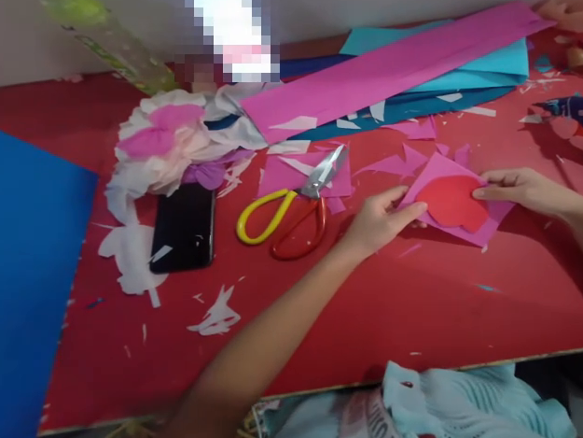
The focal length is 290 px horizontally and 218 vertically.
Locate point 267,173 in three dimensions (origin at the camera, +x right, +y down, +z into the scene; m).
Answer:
(-0.031, -0.084, 0.420)

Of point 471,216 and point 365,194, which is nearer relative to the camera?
point 471,216

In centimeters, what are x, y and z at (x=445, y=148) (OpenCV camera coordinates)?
(20.8, -12.7, 35.5)

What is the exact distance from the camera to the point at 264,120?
43.3 cm

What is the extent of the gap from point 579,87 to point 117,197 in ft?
2.26

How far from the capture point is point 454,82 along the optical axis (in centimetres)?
36.6

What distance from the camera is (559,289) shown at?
0.27m

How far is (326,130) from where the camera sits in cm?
41.5

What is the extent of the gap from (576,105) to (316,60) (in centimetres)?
37.0

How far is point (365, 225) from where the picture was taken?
0.30 m

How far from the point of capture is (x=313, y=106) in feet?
1.37

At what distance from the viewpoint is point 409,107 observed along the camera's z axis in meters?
0.39

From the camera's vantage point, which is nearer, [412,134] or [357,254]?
[357,254]

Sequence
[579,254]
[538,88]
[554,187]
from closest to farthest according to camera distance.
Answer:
[554,187] → [579,254] → [538,88]

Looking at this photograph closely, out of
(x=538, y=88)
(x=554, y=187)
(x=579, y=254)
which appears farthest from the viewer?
(x=538, y=88)

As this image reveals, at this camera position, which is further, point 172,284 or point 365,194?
point 172,284

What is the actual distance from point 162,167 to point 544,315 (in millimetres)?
497

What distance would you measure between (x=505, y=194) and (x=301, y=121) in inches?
11.99

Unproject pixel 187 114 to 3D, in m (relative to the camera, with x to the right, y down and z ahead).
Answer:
(-0.144, -0.198, 0.443)

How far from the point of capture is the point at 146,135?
1.413 ft

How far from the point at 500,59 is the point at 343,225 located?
1.308 ft

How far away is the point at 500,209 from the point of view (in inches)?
11.62

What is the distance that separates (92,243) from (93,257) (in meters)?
0.03
